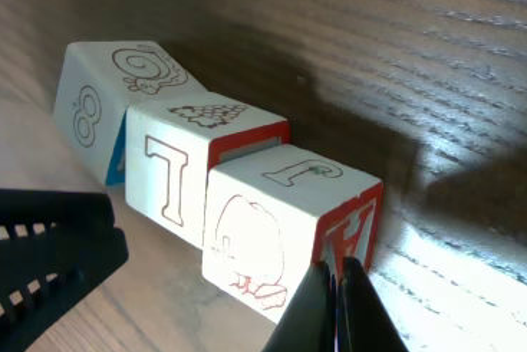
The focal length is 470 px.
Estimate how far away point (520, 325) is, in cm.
10.2
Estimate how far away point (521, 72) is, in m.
0.092
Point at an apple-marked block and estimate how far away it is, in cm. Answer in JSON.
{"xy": [193, 131], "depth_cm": 10.5}
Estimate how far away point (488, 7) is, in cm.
9.4
